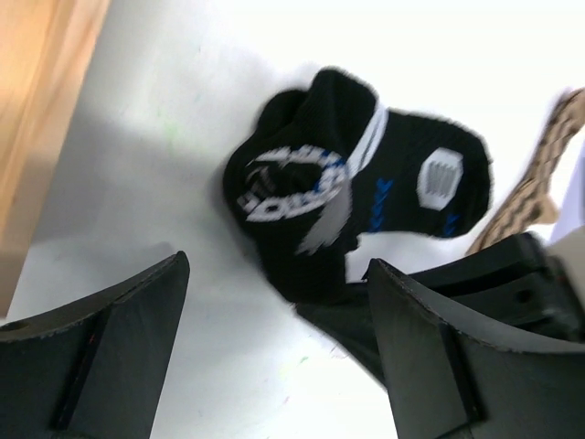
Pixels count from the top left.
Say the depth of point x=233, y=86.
Roughly 16.9 cm.

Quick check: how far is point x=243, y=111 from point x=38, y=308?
Roughly 12.2 cm.

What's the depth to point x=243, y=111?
Roughly 17.6 cm.

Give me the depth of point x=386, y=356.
Roughly 12.2 cm.

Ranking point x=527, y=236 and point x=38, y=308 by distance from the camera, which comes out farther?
Point x=527, y=236.

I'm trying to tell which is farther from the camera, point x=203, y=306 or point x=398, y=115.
Point x=398, y=115.

